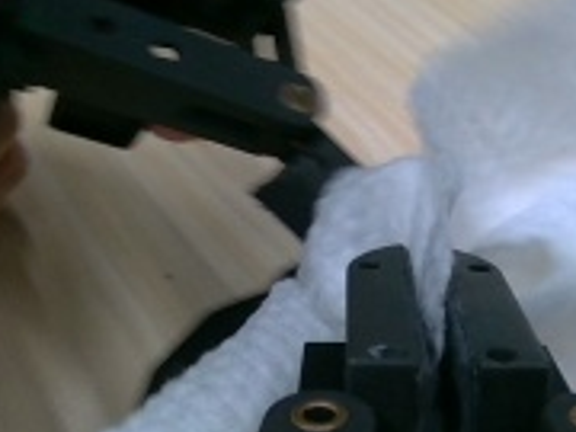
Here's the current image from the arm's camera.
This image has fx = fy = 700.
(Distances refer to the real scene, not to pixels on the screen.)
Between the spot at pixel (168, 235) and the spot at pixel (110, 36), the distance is 3.3 in.
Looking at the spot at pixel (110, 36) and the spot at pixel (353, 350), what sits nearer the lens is the spot at pixel (353, 350).
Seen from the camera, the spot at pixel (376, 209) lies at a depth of 4.1 in.
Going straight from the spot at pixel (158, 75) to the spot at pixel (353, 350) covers 2.4 in.
